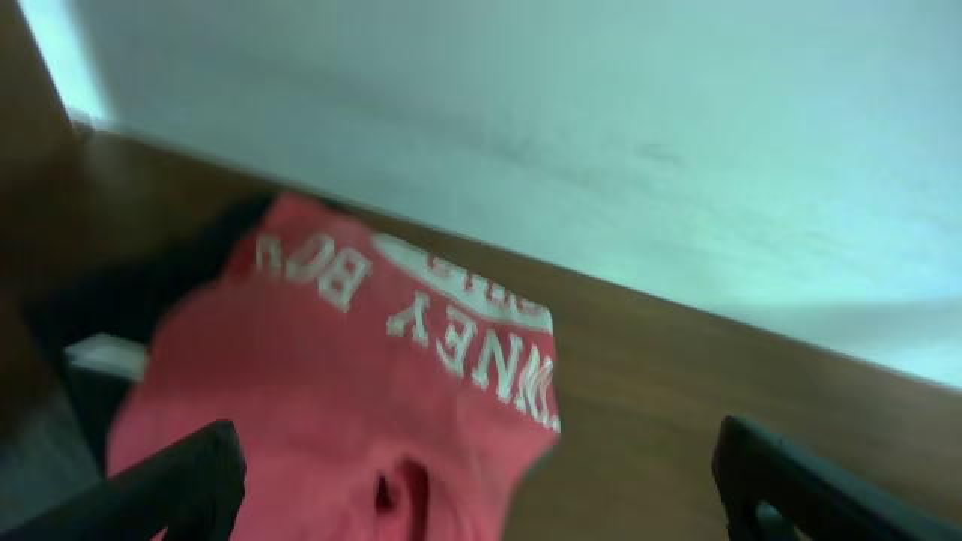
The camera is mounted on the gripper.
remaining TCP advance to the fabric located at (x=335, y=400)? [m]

0.13 m

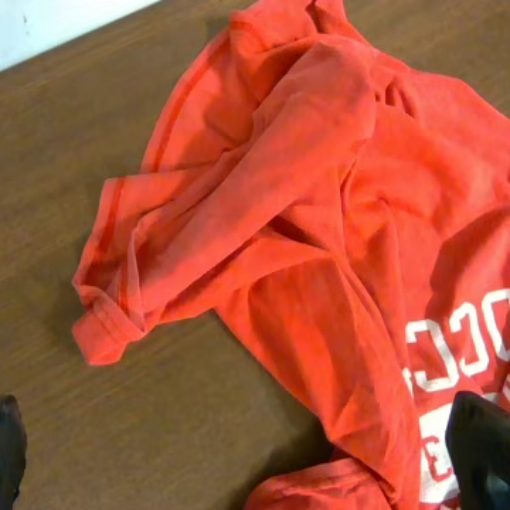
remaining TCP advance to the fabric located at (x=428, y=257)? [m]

0.24 m

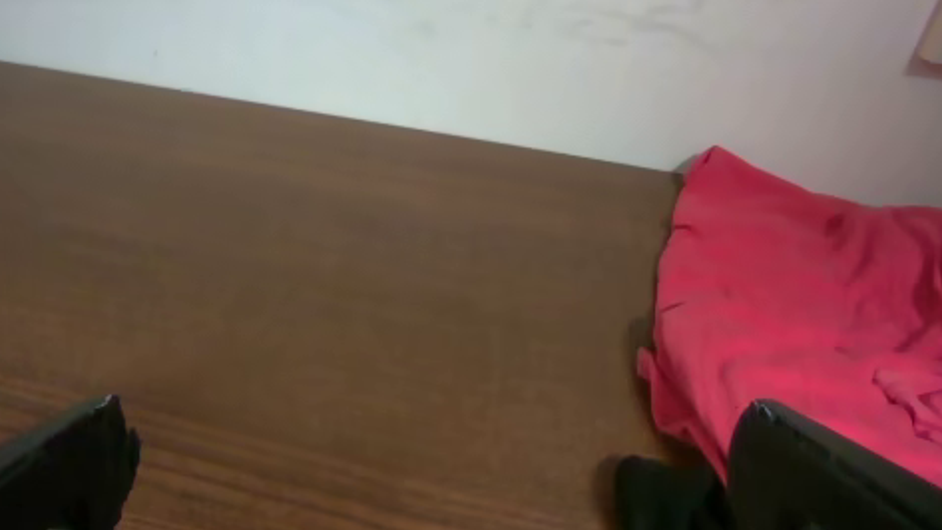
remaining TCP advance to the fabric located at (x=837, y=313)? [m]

0.28 m

